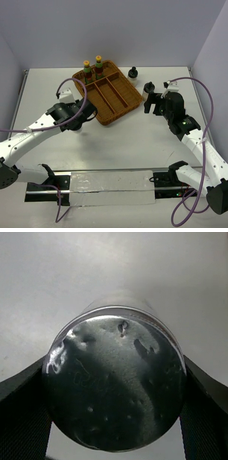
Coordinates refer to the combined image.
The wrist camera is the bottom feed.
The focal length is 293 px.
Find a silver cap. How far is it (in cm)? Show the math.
Location: (115, 382)
Edges: (98, 306), (131, 449)
Apparent span = sqrt((131 - 98)**2 + (449 - 306)**2) = 147 px
Actual span ~ 5.7 cm
Distance from the camera = focal length * actual span / apparent span = 293 * 5.7 / 147 = 11.4 cm
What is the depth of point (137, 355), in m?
0.11
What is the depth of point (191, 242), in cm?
32.9
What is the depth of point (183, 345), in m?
0.34
